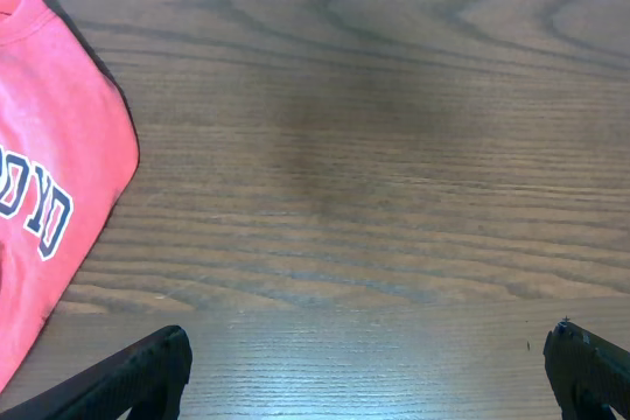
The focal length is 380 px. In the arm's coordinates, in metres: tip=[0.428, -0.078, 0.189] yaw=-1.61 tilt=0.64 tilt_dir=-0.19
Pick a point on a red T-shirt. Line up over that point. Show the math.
Red T-shirt: at (64, 135)
Spot straight below the gripper: (337, 299)
Offset right in the image: about -0.199 m
Offset up in the image: about 0.114 m
Image right, in the arm's axes = (cos(yaw), sin(yaw)) = (cos(-1.61), sin(-1.61)) = (-0.039, -0.999)
Image up, in the arm's axes = (-sin(yaw), cos(yaw)) = (0.999, -0.039)
Move = offset right * image right + offset up * image up = -0.199 * (-0.039, -0.999) + 0.114 * (0.999, -0.039) = (0.122, 0.194) m
Goal = tip + move = (0.428, -0.078) + (0.122, 0.194) = (0.550, 0.116) m
Distance to move = sqrt(0.122^2 + 0.194^2) = 0.229 m
Already lined up (within 0.02 m)? 0.229 >= 0.02, so no
